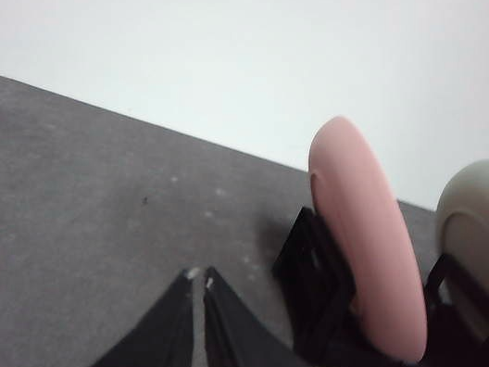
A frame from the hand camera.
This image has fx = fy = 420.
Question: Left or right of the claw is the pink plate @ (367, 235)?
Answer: right

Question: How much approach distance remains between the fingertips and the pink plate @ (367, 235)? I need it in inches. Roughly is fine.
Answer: 5 in

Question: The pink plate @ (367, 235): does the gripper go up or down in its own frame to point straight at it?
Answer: down

